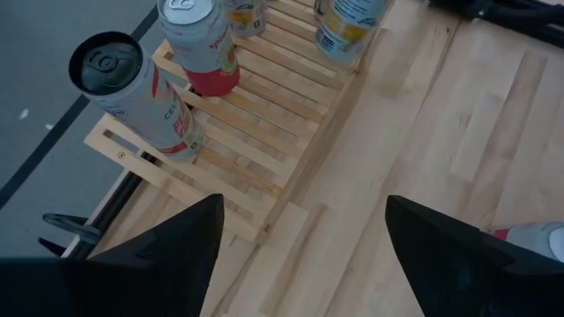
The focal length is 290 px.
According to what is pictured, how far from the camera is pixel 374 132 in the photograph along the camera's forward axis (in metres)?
0.534

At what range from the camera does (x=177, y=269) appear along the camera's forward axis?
2.67 inches

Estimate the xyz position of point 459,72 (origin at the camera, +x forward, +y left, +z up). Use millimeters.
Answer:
(569, -354, 179)

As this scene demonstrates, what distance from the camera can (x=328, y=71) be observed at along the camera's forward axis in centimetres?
38.3

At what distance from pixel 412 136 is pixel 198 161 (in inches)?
15.44

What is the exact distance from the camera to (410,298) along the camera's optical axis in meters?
0.448

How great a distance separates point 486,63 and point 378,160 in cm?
31.6

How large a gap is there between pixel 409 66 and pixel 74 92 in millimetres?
1707

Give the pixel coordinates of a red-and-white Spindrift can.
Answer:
(202, 44)

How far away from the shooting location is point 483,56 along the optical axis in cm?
57.9

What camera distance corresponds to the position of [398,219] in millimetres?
98

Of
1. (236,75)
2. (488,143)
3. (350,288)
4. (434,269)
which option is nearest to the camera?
(434,269)

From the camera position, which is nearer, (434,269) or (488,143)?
(434,269)

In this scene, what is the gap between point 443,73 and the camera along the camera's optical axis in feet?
1.867

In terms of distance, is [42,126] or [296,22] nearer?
[296,22]

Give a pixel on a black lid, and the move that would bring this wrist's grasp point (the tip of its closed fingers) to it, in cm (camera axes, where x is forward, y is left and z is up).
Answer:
[107,63], offset (9.9, 14.0, 9.1)

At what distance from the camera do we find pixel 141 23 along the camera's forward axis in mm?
1680

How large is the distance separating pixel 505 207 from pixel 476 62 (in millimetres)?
294

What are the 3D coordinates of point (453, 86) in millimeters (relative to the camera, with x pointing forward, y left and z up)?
(560, -336, 148)
